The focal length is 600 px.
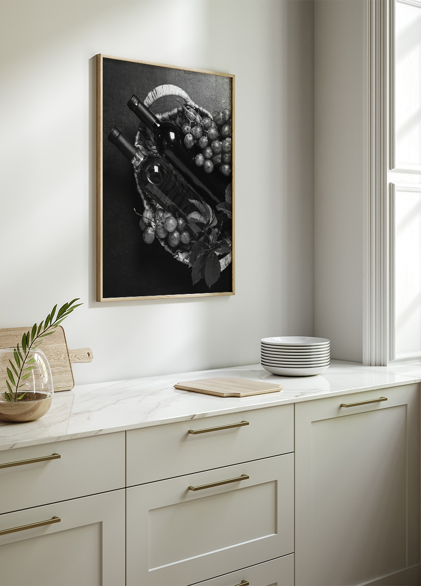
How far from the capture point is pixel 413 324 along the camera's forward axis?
2664mm

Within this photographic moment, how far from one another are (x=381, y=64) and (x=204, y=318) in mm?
1302

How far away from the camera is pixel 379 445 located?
2.25 metres

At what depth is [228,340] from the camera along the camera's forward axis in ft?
8.48

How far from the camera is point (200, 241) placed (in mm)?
2463

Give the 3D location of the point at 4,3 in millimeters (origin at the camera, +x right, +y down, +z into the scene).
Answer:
(-683, -961, 1990)

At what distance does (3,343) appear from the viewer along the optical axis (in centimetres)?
197

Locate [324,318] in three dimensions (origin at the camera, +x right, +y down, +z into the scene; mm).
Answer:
(536, 120, 2820)

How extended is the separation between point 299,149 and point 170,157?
72 cm

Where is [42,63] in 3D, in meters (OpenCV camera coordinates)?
(-0.58, -0.79, 2.07)

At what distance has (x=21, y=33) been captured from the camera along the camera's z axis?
2.02 m

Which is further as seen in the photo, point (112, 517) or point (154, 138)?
point (154, 138)

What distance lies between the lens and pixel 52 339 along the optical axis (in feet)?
6.82

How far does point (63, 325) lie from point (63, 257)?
0.80 feet

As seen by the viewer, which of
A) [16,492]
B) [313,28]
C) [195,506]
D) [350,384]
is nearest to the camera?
[16,492]

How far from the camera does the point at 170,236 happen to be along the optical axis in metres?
2.38

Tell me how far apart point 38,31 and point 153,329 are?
1.15 m

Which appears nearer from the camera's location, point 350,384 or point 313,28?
point 350,384

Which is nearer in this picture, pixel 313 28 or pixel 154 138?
pixel 154 138

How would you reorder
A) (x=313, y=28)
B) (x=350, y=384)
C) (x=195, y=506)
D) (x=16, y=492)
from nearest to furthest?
(x=16, y=492)
(x=195, y=506)
(x=350, y=384)
(x=313, y=28)

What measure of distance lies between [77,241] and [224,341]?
2.58 ft

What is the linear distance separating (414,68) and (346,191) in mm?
597

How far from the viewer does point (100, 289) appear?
7.22ft
